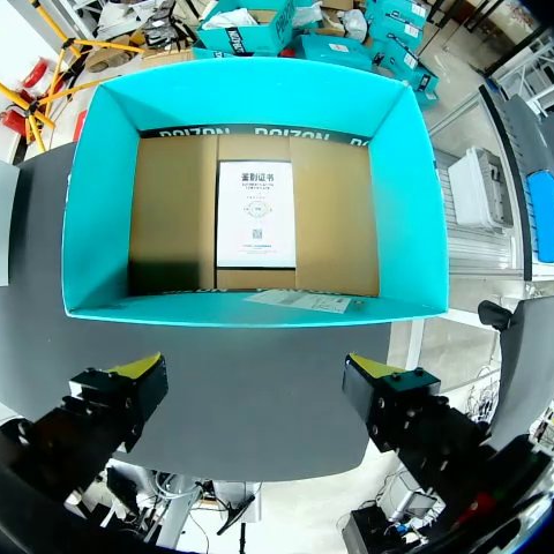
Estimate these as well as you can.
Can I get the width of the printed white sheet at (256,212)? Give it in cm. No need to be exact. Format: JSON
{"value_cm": 11}

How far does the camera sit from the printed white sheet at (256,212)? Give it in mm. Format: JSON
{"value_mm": 347}

